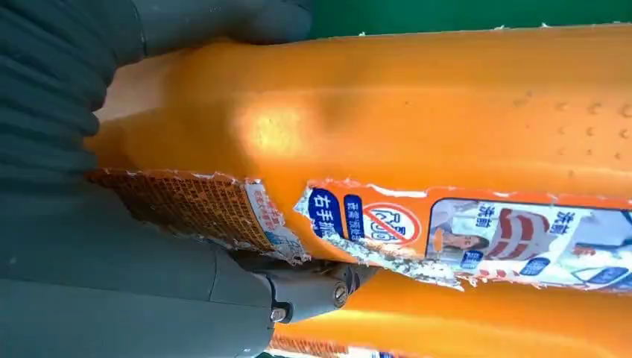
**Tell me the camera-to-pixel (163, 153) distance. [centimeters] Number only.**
10.4

